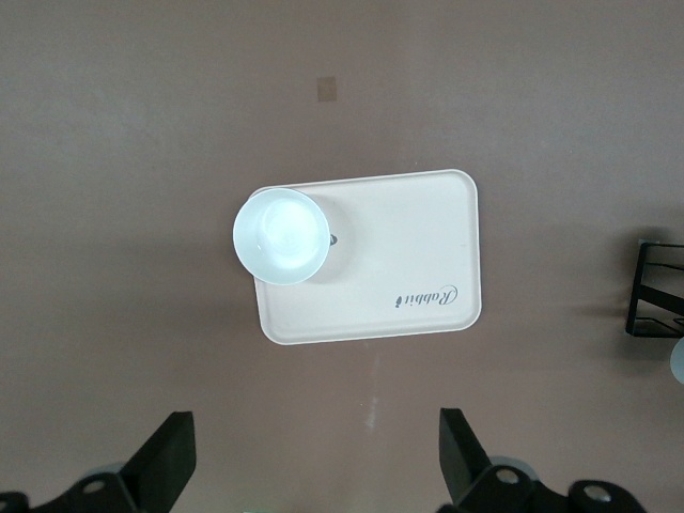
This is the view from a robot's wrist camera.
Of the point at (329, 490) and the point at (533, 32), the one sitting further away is the point at (329, 490).
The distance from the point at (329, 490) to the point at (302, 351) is 23 centimeters.
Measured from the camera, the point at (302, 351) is 59 centimeters away.
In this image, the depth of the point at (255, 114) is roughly 53 centimeters.
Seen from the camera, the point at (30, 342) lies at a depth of 60 centimeters.
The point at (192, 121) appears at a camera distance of 53 centimeters.
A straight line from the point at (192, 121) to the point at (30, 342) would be 40 centimeters long.
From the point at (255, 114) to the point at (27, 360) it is 49 centimeters.
